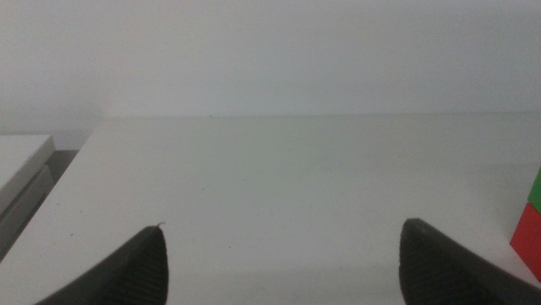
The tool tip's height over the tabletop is 173 millimetres.
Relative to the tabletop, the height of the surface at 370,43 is 115 millimetres.
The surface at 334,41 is 120 millimetres above the tabletop.
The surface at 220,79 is 64 millimetres above the tabletop.
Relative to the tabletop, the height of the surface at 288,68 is 78 millimetres.
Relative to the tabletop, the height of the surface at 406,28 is 138 millimetres.
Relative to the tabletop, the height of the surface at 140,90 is 49 millimetres.
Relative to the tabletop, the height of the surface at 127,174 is 0 millimetres.
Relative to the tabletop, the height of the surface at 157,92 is 45 millimetres.
